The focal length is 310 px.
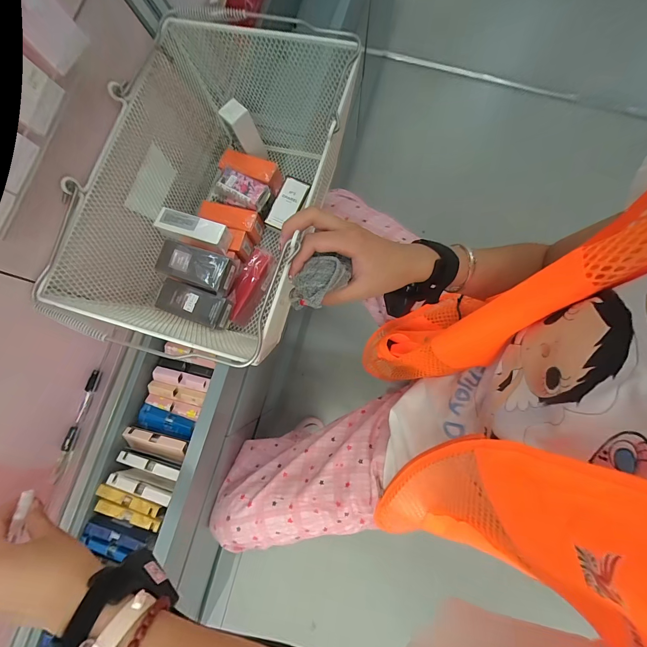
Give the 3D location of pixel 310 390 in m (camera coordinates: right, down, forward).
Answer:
(-0.044, 0.248, 1.156)

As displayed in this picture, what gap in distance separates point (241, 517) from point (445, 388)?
15.53 inches

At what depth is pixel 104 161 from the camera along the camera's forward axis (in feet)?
1.154

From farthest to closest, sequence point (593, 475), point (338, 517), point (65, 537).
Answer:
1. point (338, 517)
2. point (65, 537)
3. point (593, 475)

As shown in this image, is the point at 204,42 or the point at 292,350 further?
the point at 292,350

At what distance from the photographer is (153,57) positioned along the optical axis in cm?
36.7

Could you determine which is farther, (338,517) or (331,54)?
(338,517)

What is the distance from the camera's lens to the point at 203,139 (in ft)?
1.523

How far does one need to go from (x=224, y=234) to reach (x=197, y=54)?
23.2 centimetres

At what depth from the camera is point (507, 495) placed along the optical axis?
10.10 inches

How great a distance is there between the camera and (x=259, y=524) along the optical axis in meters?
0.524

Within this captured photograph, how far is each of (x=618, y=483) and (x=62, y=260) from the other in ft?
1.624

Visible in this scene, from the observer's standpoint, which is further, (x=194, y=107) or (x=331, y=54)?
(x=194, y=107)

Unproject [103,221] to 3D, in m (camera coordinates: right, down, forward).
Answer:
(-0.252, -0.117, 0.364)

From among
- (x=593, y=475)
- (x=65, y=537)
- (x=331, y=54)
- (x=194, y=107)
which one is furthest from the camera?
(x=194, y=107)

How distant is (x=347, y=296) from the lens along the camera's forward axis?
1.023ft

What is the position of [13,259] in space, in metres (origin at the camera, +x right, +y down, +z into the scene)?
(-0.303, -0.062, 0.312)

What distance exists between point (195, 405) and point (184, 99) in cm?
42.5

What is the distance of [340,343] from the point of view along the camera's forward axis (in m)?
1.154

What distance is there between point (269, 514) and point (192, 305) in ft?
1.214

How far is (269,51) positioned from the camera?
0.378 metres

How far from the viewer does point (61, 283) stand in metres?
0.340

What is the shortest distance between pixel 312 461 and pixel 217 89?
23.54 inches
